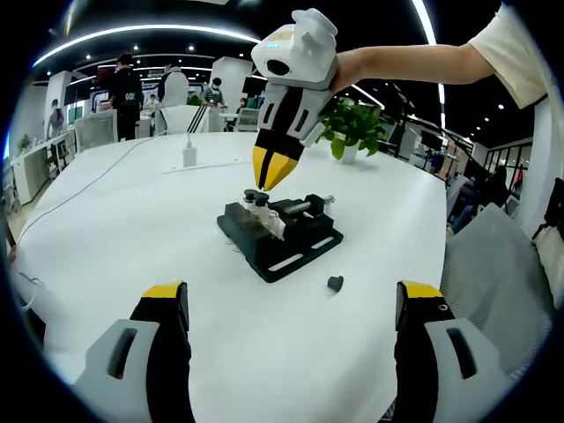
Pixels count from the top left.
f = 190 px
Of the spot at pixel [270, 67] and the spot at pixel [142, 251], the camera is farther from the spot at pixel [142, 251].
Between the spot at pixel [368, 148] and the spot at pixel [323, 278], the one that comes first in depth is the spot at pixel [323, 278].
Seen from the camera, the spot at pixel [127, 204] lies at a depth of 25 centimeters.
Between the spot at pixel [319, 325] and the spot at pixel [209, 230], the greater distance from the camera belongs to the spot at pixel [209, 230].
